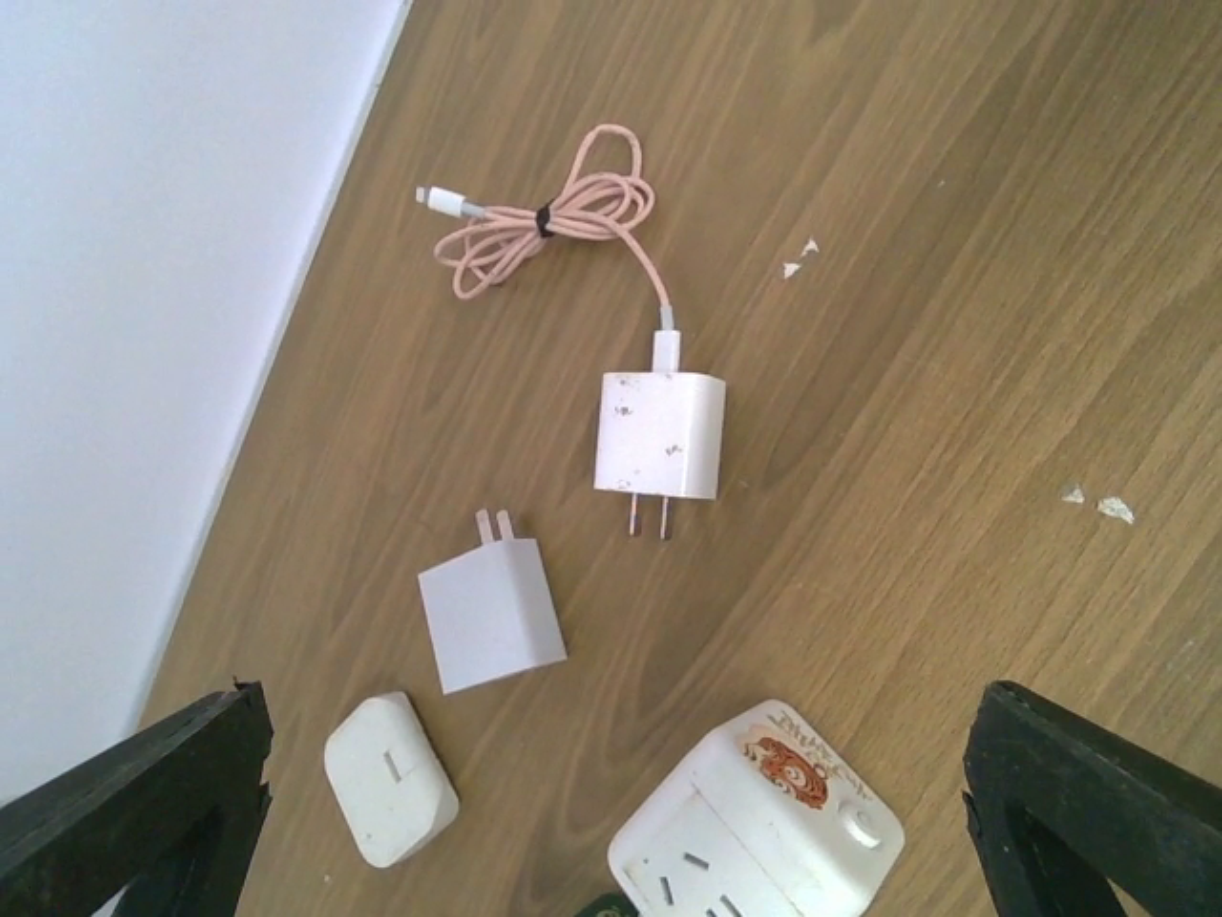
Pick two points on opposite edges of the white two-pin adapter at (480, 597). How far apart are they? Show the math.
True span ≈ 5.2 cm
Opposite edges: (425, 612), (547, 580)
Apparent span = √((547 - 425)² + (612 - 580)²) = 126 px
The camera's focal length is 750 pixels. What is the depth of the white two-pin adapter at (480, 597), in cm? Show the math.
Distance from the camera = focal length · true span / apparent span = 750 · 5.2 / 126 = 31.0 cm
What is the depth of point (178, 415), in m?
0.427
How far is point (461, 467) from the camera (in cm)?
33.9
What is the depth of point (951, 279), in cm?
23.1
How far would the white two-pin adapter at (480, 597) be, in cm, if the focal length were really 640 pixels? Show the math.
Distance from the camera = focal length · true span / apparent span = 640 · 5.2 / 126 = 26.4 cm
